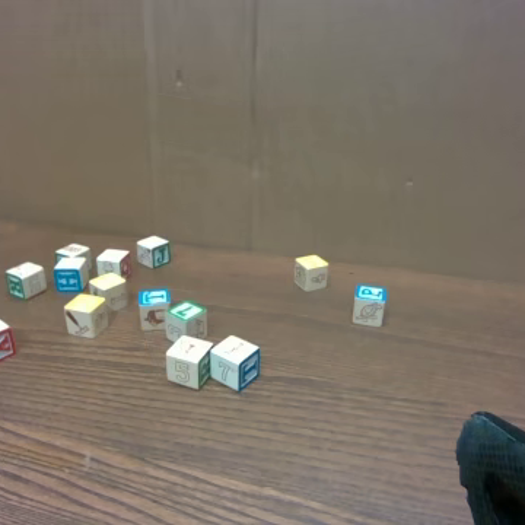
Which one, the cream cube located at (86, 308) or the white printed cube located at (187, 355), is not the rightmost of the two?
The cream cube.

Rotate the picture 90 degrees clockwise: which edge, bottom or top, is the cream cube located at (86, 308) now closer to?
Top.

